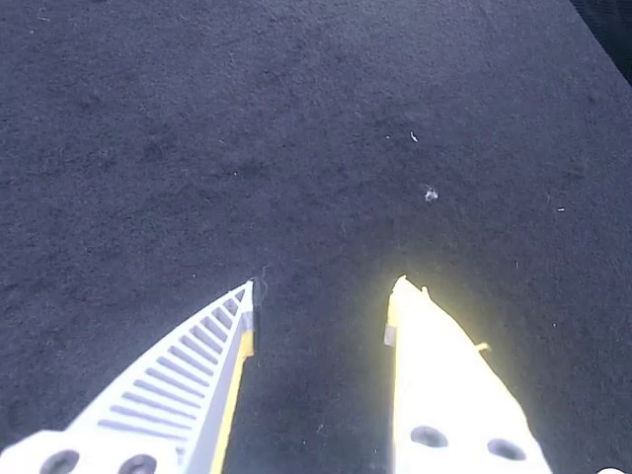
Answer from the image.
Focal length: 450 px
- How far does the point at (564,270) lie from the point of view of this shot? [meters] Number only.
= 0.287
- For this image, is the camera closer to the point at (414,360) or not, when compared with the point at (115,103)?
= yes
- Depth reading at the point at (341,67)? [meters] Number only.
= 0.277
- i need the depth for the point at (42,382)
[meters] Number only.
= 0.175
